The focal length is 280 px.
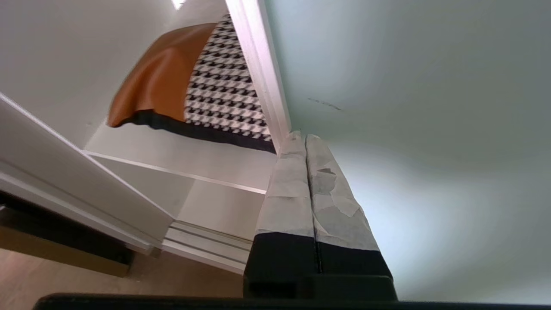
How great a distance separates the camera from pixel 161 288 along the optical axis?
94.7 centimetres

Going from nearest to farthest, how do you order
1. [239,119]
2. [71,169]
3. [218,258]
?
1. [239,119]
2. [71,169]
3. [218,258]

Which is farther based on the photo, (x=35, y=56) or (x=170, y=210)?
(x=170, y=210)

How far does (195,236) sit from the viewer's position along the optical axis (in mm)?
952

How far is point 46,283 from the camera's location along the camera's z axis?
1008 mm

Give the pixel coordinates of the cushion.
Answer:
(194, 82)

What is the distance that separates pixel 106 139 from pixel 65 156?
9.1 cm

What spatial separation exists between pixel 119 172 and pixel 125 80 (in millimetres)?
298

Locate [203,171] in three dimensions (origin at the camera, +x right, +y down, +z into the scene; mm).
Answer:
(-133, 28, 517)

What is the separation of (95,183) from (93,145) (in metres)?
0.124

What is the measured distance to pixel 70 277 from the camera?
100.5 cm

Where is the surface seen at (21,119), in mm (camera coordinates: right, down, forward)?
(-467, -67, 507)

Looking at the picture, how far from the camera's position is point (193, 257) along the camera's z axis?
938 millimetres

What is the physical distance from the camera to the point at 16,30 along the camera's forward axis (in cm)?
46.2

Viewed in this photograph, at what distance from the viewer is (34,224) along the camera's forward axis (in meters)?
0.714

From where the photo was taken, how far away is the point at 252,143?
45.9 cm

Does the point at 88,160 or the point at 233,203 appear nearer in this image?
the point at 88,160

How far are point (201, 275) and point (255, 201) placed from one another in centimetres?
31.0
